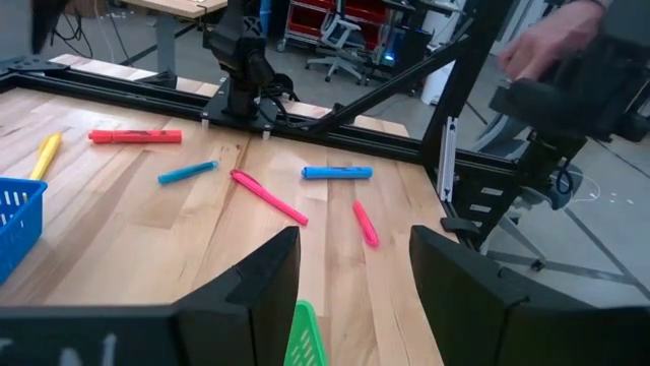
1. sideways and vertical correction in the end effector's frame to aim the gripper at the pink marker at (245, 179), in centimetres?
12.8 centimeters to the left, then 9.5 centimeters down.
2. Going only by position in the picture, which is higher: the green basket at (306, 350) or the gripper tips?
The gripper tips.
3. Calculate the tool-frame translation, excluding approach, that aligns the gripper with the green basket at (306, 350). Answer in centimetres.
2.7 centimeters to the left, then 15.4 centimeters down.
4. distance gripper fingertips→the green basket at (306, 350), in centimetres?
18.7 centimeters.
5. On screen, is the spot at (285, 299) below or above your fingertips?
Below.
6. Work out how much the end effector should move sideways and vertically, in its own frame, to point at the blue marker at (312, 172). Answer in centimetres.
3.6 centimeters to the left, then 9.9 centimeters down.
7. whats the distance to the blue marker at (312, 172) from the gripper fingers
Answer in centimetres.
40.6 centimeters.
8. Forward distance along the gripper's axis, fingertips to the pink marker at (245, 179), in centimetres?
34.4 centimeters.
